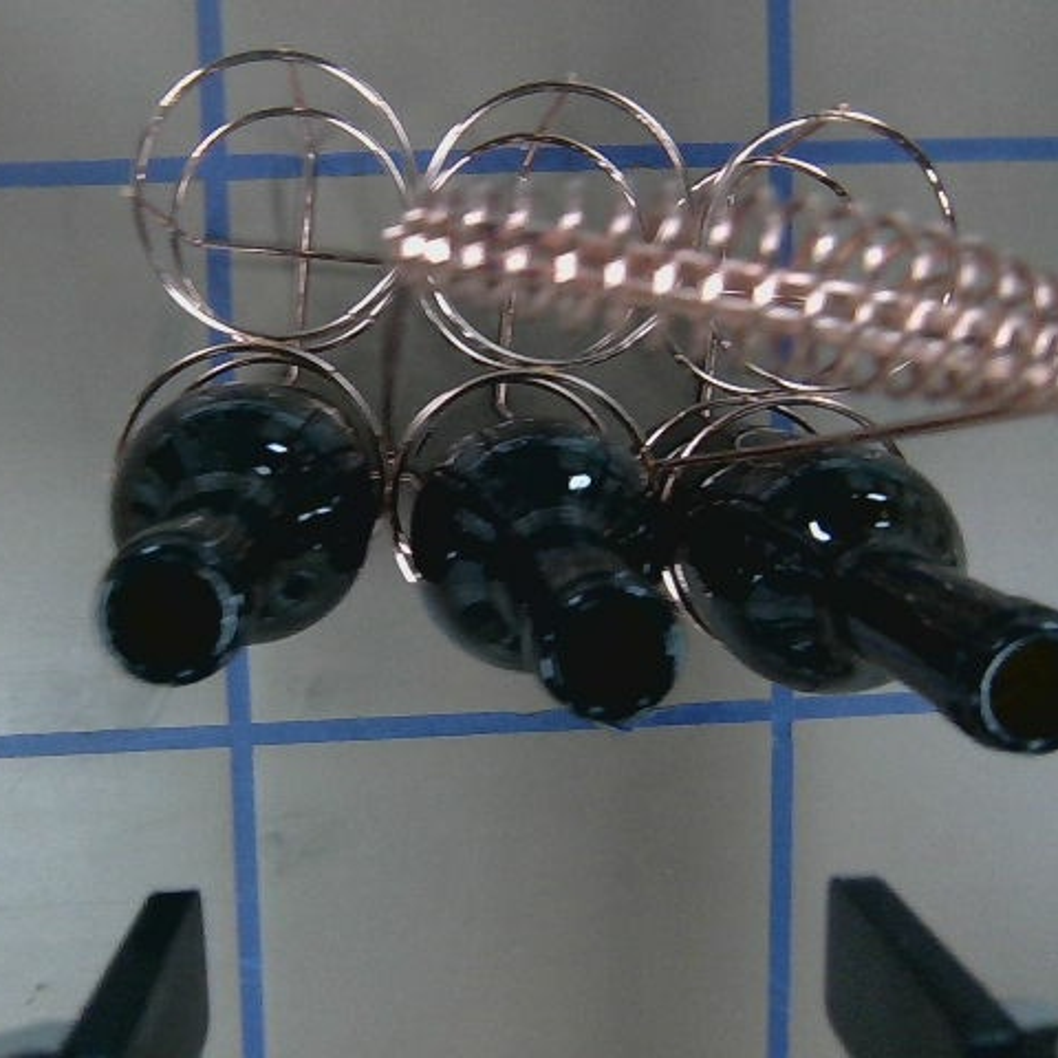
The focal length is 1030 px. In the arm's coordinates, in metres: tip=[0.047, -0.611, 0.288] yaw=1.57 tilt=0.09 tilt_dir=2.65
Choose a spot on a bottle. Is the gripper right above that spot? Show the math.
Bottle: at (243, 505)
Spot straight below the gripper: (433, 643)
Gap right in the image ≈ -0.048 m
Gap up in the image ≈ 0.062 m
Image right, in the arm's axes = (cos(yaw), sin(yaw)) = (cos(1.57), sin(1.57)) = (0.001, 1.000)
Image up, in the arm's axes = (-sin(yaw), cos(yaw)) = (-1.000, 0.001)
Move = gap right × image right + gap up × image up = -0.048 × (0.001, 1.000) + 0.062 × (-1.000, 0.001) = (-0.062, -0.048) m
New position = tip + move = (0.047, -0.611) + (-0.062, -0.048) = (-0.015, -0.659) m
Length of the move = √((-0.062)² + (-0.048)²) = 0.078 m
Lined up (within 0.02 m)? 0.078 ≥ 0.02, so no
